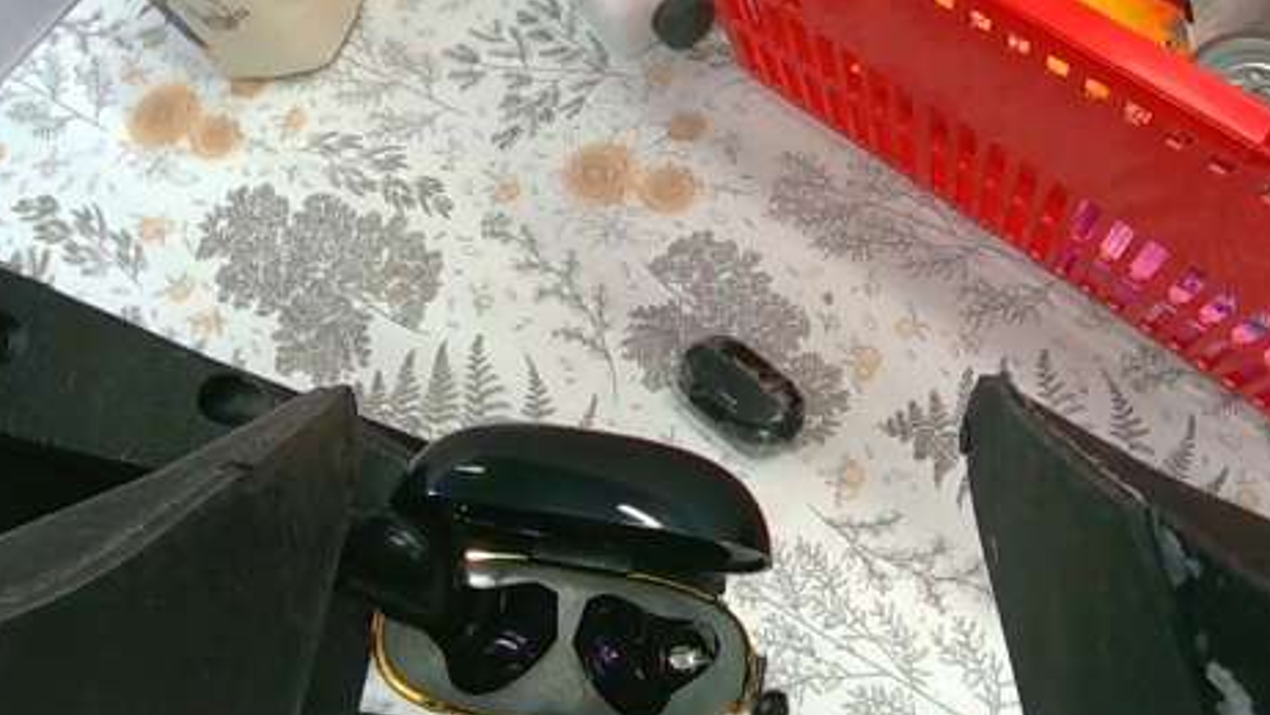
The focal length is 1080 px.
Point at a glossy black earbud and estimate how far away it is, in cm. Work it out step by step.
Location: (644, 658)
Opposite edges: (575, 642), (693, 680)
Apparent size = sqrt((693 - 575)^2 + (680 - 642)^2) = 124 px
Real size: about 1.7 cm
Depth = focal length * real size / apparent size = 1080 * 1.7 / 124 = 14.8 cm
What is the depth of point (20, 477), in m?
0.159
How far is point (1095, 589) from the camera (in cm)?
10.5
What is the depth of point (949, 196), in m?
0.539
